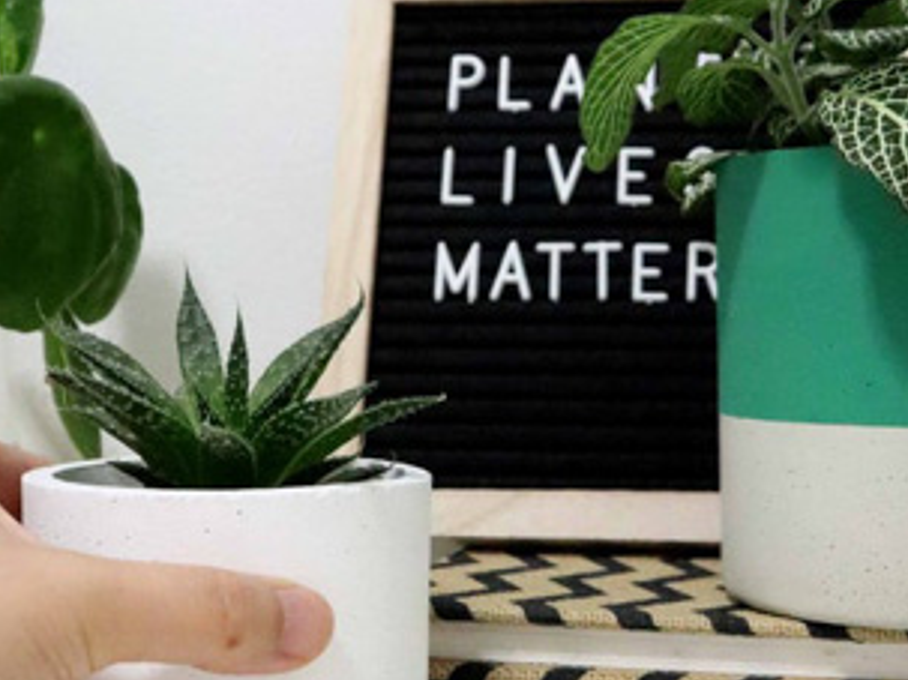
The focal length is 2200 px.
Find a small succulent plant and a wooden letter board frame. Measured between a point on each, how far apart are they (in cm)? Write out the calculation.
Small succulent plant: at (226, 405), depth: about 44.4 cm
Wooden letter board frame: at (367, 223), depth: about 60.3 cm
Difference in the image plane: about 4.9 cm
Depth difference = 60.3 - 44.4 = 15.9 cm
Distance = sqrt(difference in the image plane^2 + depth difference^2) = sqrt(4.9^2 + 15.9^2) = 16.6 cm
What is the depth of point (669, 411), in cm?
58.7
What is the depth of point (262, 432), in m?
0.440
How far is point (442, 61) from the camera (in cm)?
61.6
